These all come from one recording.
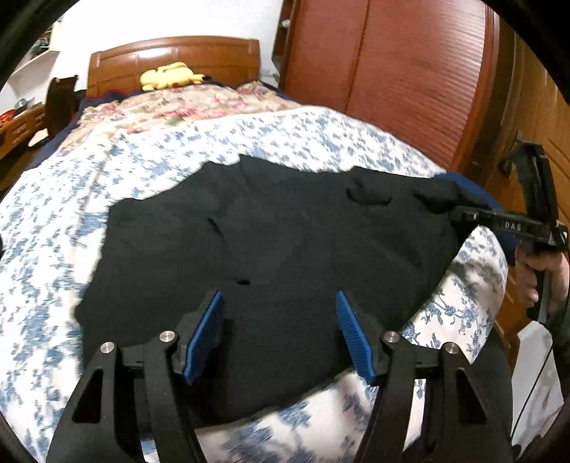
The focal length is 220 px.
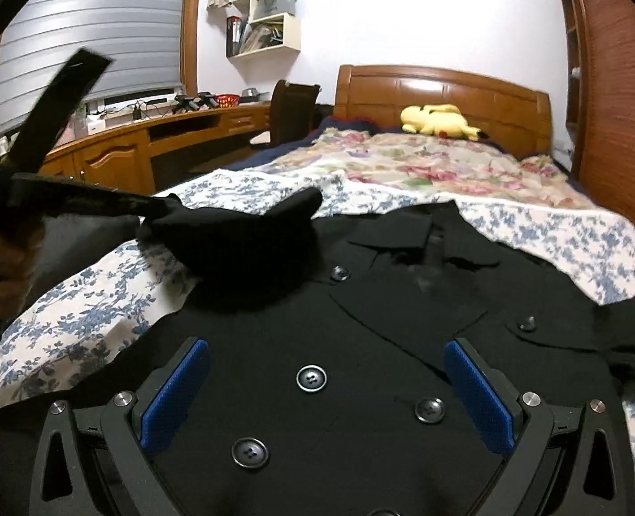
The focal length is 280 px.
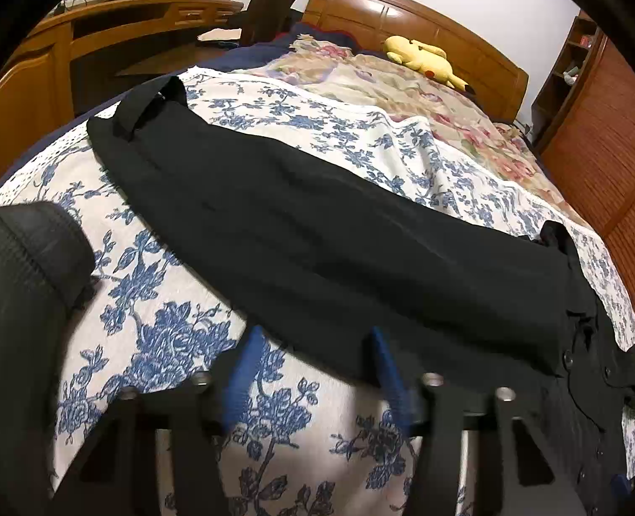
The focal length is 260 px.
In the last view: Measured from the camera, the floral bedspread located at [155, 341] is 9.2 cm away.
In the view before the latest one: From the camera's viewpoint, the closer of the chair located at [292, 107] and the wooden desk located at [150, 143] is the wooden desk.
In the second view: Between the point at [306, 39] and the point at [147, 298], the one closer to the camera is the point at [147, 298].
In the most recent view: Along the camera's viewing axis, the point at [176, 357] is 9.1 cm out.
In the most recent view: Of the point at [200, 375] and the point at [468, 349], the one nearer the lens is the point at [200, 375].
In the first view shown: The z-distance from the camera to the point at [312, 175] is 34.4 cm.
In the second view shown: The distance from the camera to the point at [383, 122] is 152.7 cm.
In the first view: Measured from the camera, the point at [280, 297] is 17.4 cm away.
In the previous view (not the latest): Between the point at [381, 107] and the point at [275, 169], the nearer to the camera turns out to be the point at [275, 169].
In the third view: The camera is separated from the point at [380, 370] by 9.1 cm.
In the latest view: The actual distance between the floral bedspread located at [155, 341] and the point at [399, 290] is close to 11.3 cm.
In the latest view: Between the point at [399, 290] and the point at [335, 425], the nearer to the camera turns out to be the point at [335, 425].
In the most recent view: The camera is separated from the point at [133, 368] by 8.1 cm.
